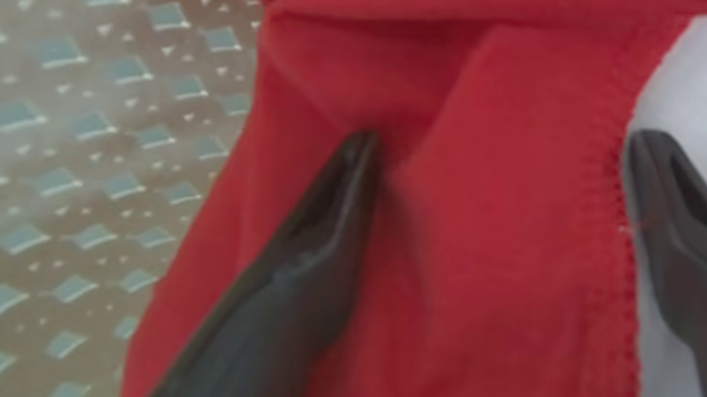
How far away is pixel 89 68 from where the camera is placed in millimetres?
130

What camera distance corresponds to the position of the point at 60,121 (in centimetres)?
13.3

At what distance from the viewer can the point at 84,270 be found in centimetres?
15.3

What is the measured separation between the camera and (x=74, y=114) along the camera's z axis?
13.4 centimetres

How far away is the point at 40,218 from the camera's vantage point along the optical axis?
141 mm

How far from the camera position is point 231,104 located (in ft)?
0.516

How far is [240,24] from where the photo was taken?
0.146m

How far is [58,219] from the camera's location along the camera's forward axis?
0.144 metres

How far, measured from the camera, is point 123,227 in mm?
156
